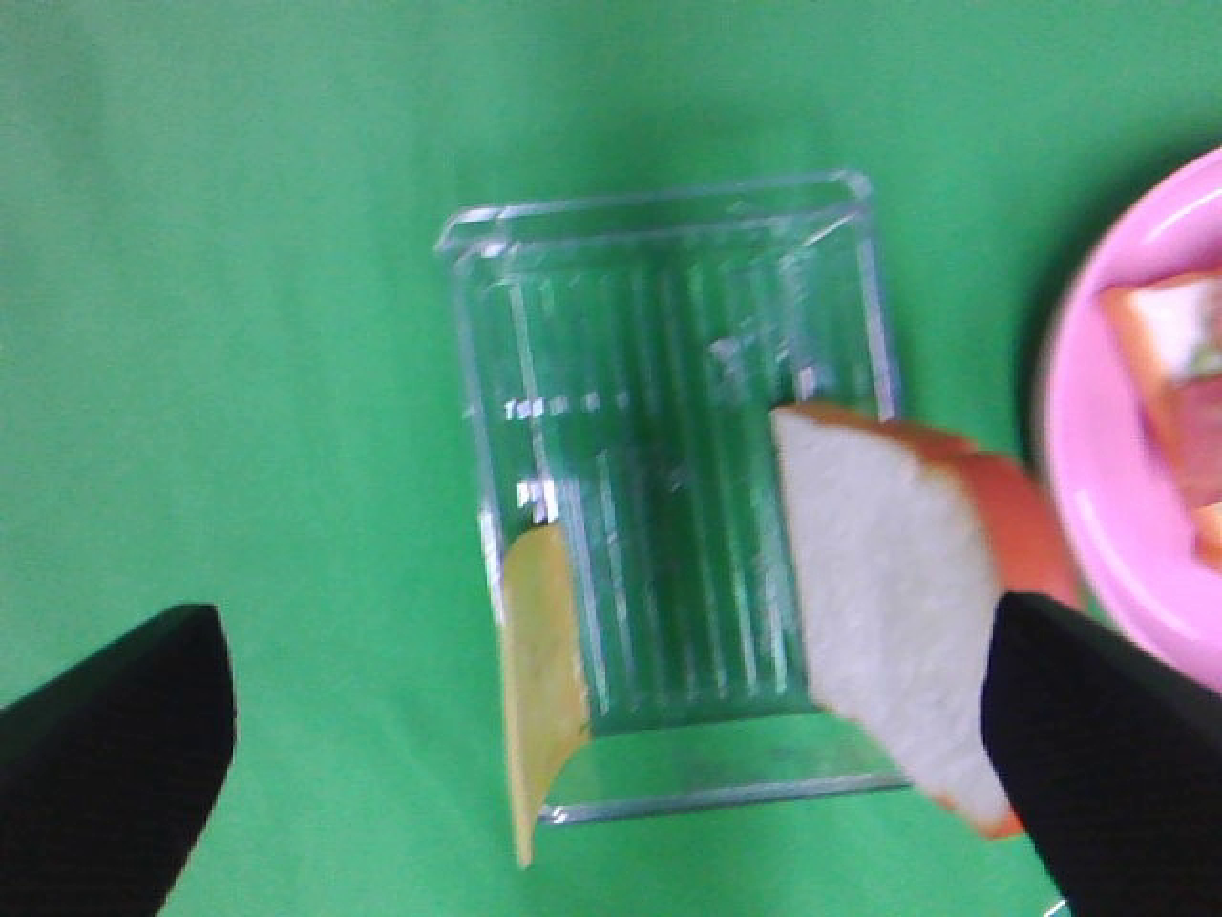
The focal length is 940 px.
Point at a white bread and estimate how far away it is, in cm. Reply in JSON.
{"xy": [913, 526], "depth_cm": 24.3}
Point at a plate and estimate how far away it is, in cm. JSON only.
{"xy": [1117, 505], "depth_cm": 34.0}
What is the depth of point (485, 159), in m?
0.33
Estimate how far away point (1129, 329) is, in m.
0.33
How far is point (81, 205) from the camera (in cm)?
32.7
